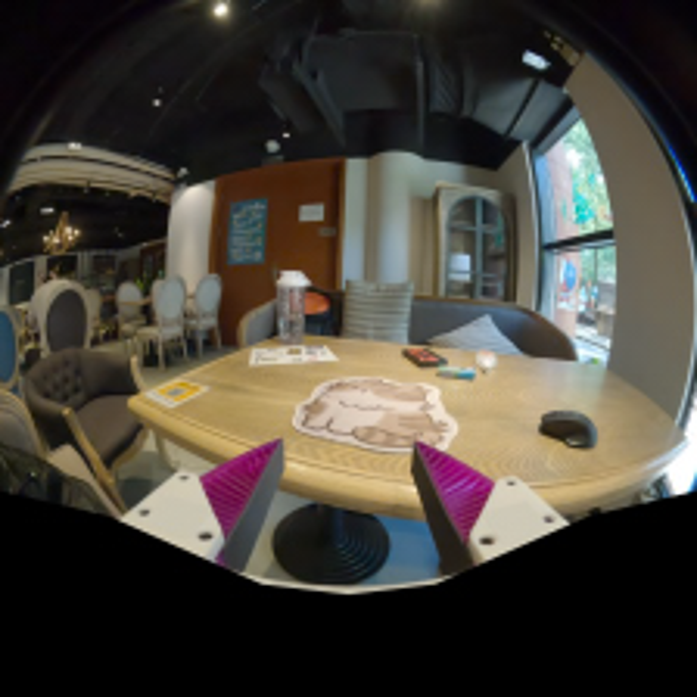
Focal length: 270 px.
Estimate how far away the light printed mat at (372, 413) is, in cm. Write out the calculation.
True size ≈ 24.2 cm
Opposite edges: (304, 404), (456, 424)
Apparent size = √((456 − 304)² + (424 − 404)²) = 153 px
Distance from the camera = focal length × true size / apparent size = 270 × 24.2 / 153 = 42.7 cm
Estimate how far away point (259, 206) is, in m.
3.074
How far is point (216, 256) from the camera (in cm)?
335.2
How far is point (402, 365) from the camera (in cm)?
65.9
